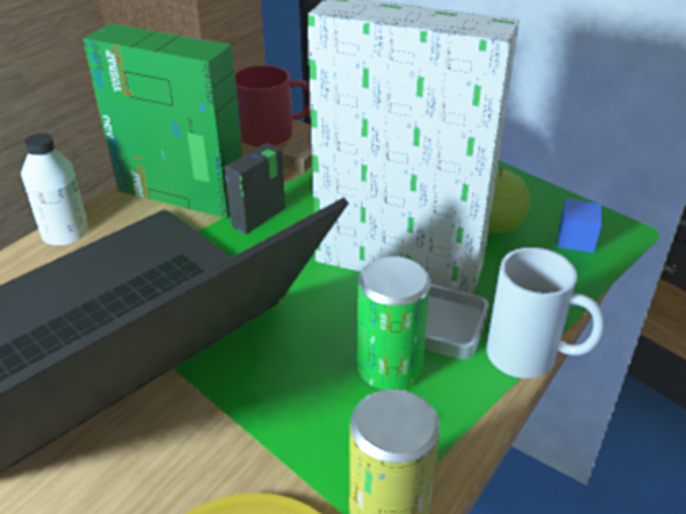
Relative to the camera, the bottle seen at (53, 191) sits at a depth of 0.856 metres.
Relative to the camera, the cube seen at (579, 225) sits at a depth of 0.871 metres.
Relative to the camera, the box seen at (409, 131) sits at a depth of 0.725 metres.
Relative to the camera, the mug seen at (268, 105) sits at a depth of 1.043 metres.
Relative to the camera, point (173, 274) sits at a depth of 0.838 metres.
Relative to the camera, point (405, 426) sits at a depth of 0.536 metres.
